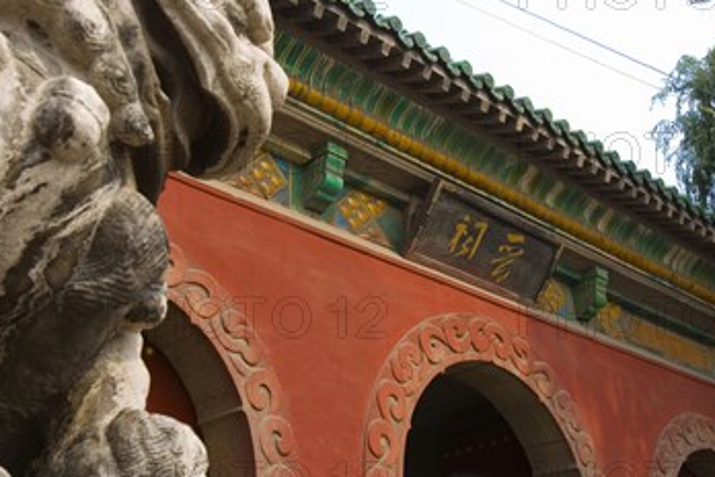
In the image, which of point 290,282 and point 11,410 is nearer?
point 11,410

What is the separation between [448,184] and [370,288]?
0.84 metres

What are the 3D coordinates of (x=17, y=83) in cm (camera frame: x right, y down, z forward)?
(-47, -21, 136)

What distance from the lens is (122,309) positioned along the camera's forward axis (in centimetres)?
150

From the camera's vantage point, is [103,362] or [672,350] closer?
[103,362]

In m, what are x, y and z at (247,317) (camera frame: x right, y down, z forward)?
(-0.51, 0.37, 4.64)

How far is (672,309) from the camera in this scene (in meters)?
7.72

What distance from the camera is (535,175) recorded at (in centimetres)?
628

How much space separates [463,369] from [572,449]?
851mm

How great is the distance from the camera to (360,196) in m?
5.66

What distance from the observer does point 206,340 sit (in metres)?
4.41

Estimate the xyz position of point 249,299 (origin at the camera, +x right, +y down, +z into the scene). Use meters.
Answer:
(-0.51, 0.28, 4.69)

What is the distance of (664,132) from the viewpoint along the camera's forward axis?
1079 centimetres

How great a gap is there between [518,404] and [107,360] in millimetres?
4955

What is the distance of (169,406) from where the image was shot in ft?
14.8

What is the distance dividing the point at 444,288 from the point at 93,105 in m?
4.59

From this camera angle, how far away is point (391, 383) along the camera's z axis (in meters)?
5.23

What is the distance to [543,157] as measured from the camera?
6.07m

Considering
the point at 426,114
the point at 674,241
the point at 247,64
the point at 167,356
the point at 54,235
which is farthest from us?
the point at 674,241

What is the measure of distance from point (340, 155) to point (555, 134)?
1420 mm

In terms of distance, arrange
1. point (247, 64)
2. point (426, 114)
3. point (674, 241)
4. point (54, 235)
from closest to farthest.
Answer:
point (54, 235), point (247, 64), point (426, 114), point (674, 241)

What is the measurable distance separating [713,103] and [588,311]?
4438mm

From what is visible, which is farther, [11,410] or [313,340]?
[313,340]
